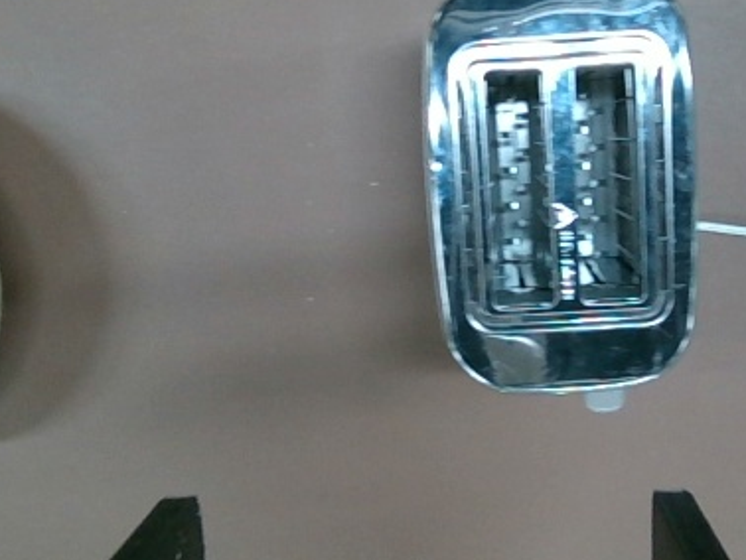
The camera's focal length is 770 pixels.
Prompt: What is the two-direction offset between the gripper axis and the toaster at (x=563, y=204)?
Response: 2.5 in right / 1.6 in up

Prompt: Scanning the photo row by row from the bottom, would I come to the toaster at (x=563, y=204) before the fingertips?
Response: No

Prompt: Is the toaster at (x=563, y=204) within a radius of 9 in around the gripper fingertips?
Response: No

